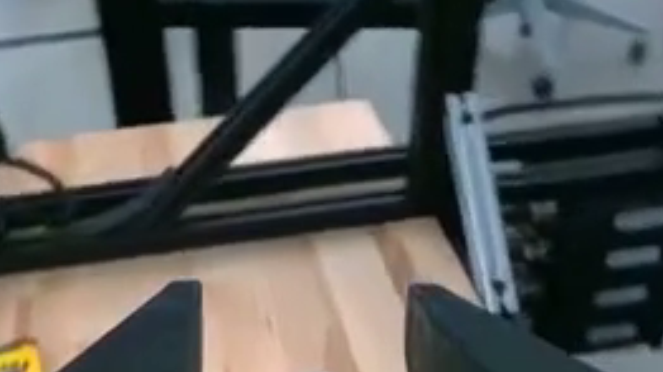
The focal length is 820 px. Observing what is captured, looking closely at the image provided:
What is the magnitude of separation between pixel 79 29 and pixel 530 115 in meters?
2.226

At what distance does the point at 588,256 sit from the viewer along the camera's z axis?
696 mm

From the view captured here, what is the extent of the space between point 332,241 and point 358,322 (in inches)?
3.30

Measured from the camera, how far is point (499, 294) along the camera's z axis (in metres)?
0.568

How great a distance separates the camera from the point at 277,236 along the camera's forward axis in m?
0.619

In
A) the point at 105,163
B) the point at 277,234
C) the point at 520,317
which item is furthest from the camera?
the point at 105,163

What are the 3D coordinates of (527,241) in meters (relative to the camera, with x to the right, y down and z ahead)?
(0.157, 0.045, 0.696)

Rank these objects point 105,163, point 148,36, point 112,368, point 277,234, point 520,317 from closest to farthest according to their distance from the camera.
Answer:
point 112,368 < point 520,317 < point 277,234 < point 105,163 < point 148,36

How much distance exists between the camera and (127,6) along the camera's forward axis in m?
0.868

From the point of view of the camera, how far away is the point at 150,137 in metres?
0.718

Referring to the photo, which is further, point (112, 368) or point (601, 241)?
point (601, 241)

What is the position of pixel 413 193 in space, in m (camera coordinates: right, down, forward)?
(0.059, 0.006, 0.631)

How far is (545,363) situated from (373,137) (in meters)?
0.638

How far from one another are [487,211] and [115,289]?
0.870ft

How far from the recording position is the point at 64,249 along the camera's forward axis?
1.915 ft

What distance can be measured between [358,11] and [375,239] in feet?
0.583

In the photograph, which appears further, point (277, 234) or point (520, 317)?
point (277, 234)

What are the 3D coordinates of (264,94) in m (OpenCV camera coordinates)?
(-0.047, -0.061, 0.549)

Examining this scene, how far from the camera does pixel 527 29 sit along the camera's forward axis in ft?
8.568

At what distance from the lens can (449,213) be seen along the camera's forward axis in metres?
0.633

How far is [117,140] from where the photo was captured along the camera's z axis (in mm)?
713

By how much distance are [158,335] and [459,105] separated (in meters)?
0.512
